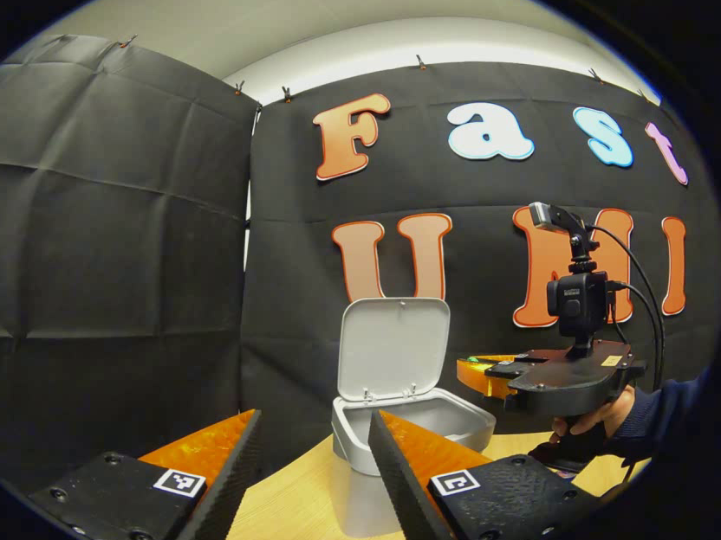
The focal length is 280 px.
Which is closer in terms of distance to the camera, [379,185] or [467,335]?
[467,335]

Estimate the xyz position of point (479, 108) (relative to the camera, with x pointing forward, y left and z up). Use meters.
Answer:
(0.674, -0.402, 0.566)

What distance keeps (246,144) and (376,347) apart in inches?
36.86

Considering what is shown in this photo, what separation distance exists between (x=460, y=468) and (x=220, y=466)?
9.2cm

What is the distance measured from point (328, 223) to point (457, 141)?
1.630 ft

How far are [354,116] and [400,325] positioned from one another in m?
0.817

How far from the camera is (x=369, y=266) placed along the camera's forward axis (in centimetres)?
78.4

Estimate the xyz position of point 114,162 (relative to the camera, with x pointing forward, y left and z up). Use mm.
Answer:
(424, 573, 316)

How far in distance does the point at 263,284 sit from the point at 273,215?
26.2cm

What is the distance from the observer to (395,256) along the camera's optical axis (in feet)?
2.466

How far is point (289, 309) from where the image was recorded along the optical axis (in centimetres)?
82.6

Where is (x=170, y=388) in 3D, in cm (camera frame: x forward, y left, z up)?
(54.2, 48.8, -35.9)

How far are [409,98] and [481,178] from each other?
0.419m

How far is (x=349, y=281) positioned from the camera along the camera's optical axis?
80.6 cm

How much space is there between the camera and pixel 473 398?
653mm

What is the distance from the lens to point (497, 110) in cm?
64.7

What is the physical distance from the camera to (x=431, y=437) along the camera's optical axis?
0.107 m

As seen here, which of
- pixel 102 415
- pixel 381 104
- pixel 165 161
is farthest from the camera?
pixel 381 104

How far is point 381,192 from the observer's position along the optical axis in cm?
78.3

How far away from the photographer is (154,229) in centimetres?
55.0

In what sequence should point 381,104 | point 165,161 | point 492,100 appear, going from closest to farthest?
point 165,161 < point 492,100 < point 381,104

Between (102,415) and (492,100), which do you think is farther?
(492,100)

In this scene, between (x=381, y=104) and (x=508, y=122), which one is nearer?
(x=508, y=122)
